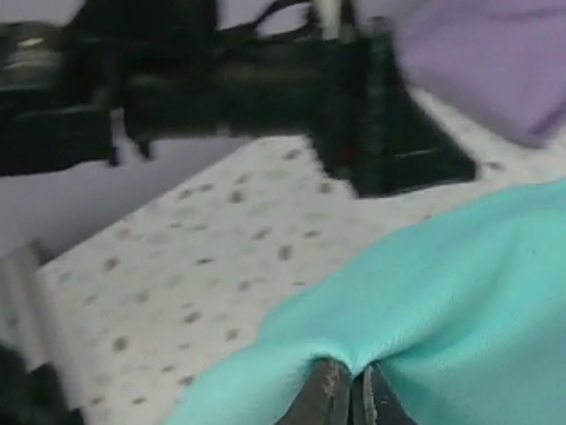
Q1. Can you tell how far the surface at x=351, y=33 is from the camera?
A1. Around 39.6 cm.

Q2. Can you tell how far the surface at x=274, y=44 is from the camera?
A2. Around 41.2 cm.

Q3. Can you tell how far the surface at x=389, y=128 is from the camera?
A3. Around 41.1 cm.

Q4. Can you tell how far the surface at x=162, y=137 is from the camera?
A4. Around 42.2 cm.

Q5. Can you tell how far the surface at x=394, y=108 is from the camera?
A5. Around 40.7 cm.

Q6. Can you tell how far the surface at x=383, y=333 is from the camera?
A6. Around 13.8 cm.

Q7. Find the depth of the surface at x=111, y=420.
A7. Around 70.0 cm.

